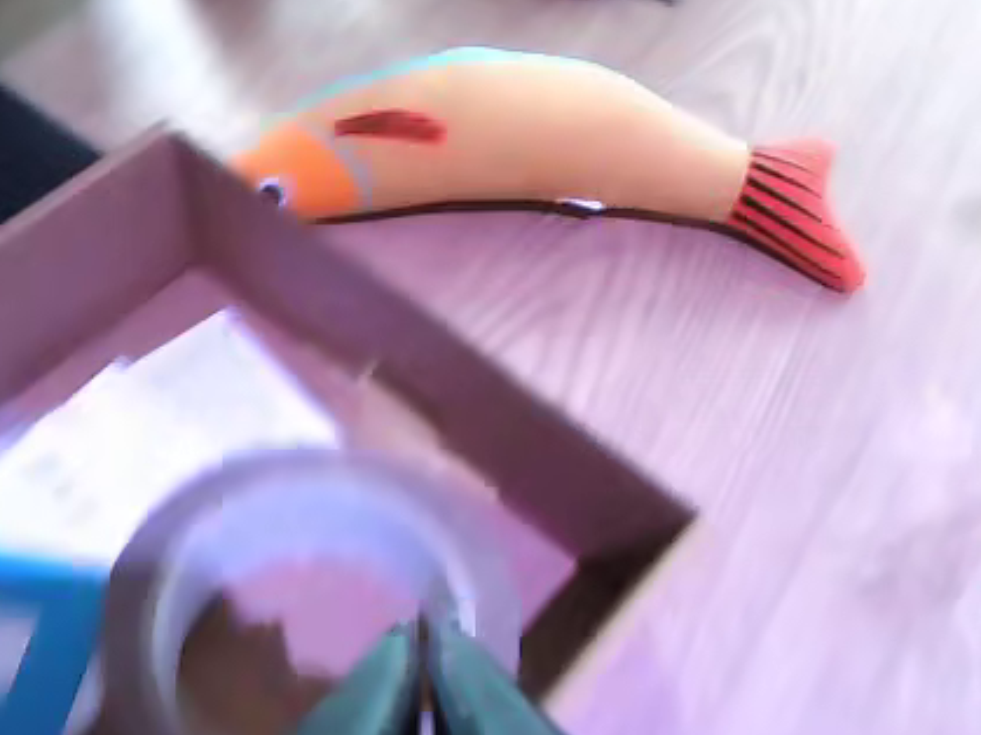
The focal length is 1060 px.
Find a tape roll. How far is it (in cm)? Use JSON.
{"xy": [275, 506], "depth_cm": 27.9}
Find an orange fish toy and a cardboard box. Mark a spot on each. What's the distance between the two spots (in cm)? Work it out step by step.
Orange fish toy: at (457, 125), depth ≈ 36.4 cm
Cardboard box: at (151, 242), depth ≈ 34.8 cm
Offset in the image plane ≈ 11.0 cm
Depth offset = 36.4 − 34.8 = 1.6 cm
Total distance = √(offset in the image plane² + depth offset²) = √(11.0² + 1.6²) = 11.1 cm
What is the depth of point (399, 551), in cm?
28.0
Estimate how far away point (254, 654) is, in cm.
31.1
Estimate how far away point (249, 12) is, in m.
0.447
